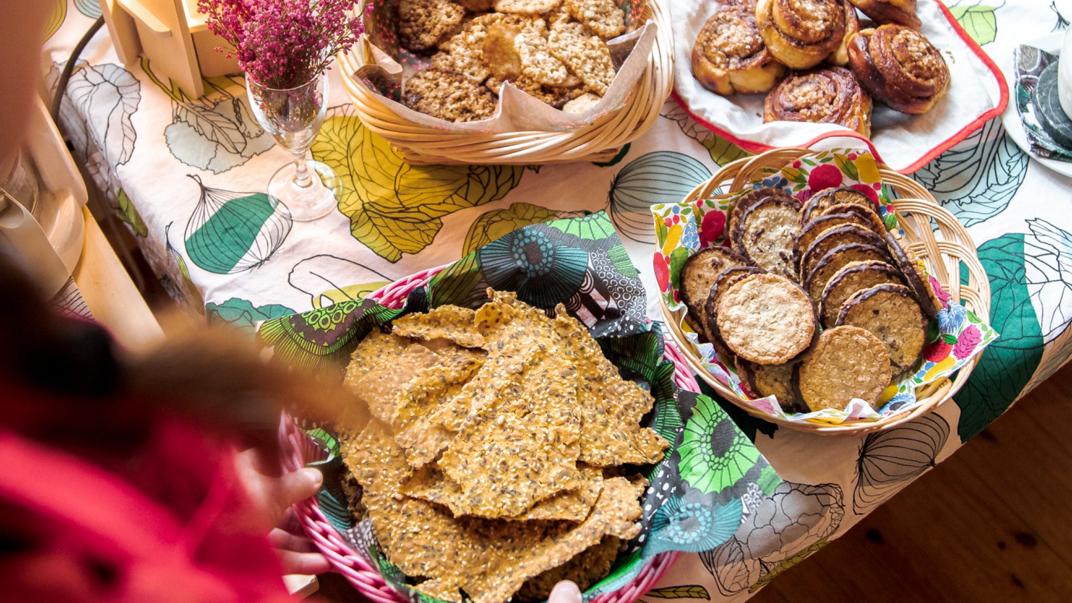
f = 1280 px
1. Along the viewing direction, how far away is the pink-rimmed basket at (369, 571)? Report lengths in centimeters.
That's 82.7 cm.
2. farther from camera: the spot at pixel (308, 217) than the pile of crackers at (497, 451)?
yes
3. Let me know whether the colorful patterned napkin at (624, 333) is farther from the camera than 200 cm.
no
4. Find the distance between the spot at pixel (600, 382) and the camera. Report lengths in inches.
Roughly 36.3 in from the viewpoint.
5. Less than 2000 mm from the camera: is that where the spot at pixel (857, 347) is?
yes
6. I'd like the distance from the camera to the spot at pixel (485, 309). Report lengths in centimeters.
93.6 cm or so.
